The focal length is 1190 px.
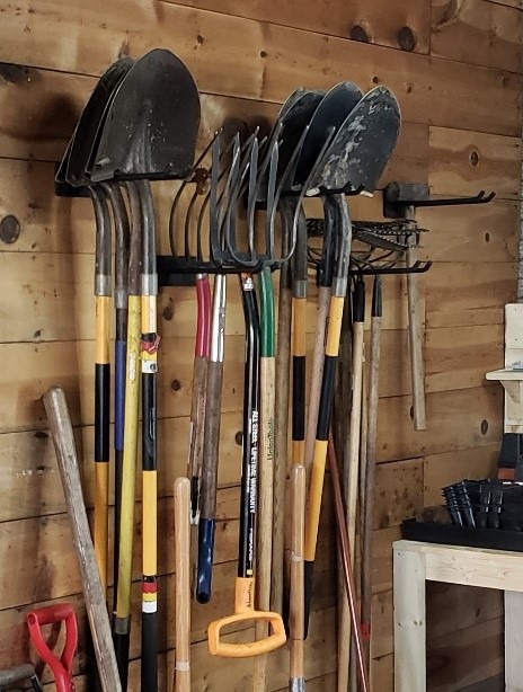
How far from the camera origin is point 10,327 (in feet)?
6.22

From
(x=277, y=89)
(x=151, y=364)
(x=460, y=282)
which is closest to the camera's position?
(x=151, y=364)

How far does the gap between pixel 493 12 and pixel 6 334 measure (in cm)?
154

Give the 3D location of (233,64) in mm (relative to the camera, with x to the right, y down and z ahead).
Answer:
(-51, -522, 2219)

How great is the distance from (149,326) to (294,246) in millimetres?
380

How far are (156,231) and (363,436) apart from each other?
654 mm

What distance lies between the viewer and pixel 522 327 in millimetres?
2877

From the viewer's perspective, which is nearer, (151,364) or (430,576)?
(151,364)

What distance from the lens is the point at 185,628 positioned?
77.9 inches

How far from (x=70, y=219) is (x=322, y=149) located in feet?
1.53

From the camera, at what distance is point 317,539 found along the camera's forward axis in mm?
2430

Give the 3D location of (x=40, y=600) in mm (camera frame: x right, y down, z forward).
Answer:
(-363, 416, 1956)

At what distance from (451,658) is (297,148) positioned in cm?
136

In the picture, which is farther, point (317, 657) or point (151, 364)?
point (317, 657)

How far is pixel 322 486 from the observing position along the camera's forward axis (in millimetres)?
2344

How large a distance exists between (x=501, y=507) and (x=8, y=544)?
1052mm

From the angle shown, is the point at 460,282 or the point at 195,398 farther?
the point at 460,282

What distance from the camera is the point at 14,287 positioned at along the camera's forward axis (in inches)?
74.6

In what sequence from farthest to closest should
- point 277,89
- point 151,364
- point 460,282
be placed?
1. point 460,282
2. point 277,89
3. point 151,364

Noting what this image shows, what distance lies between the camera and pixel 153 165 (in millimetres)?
1886

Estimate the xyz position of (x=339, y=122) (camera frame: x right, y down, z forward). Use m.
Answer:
(0.14, -0.41, 2.18)

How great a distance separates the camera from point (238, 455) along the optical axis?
2.27m

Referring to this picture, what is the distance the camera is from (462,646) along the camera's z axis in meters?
2.85
